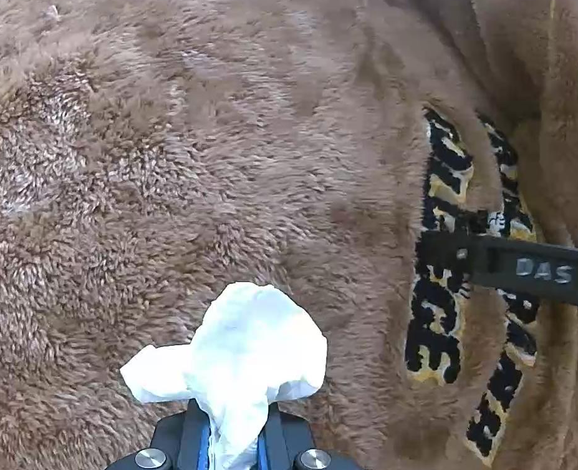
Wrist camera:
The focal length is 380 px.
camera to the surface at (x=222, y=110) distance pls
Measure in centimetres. Roughly 17.2 cm.
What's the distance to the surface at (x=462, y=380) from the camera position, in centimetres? Its depth is about 18.3 cm.
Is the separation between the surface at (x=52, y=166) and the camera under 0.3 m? Yes.
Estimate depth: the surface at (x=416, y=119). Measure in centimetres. Depth: 22.7 cm.
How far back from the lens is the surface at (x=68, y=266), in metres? It's about 0.122 m away.
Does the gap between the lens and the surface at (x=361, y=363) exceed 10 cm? Yes.
